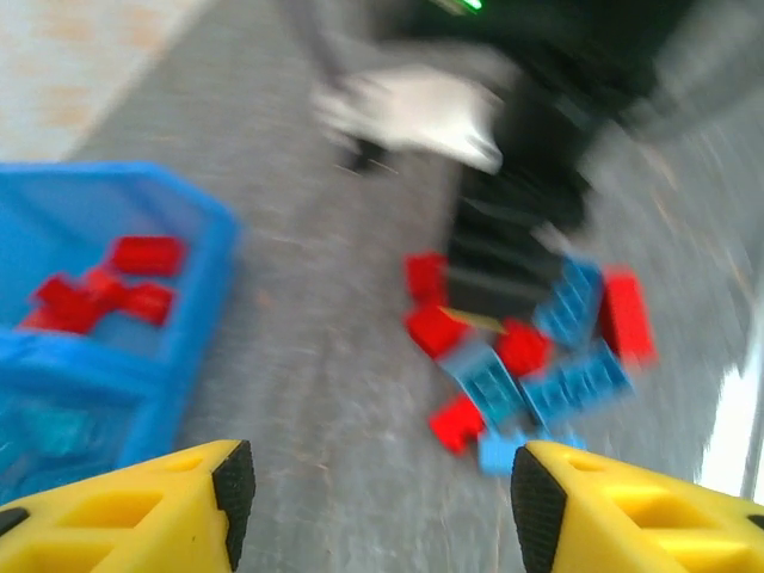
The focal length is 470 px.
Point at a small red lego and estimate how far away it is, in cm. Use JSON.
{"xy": [136, 256], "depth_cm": 43.1}
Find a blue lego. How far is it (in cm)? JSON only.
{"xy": [566, 316], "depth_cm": 33.1}
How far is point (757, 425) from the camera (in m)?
0.298
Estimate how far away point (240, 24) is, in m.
0.619
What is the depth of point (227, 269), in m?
0.402
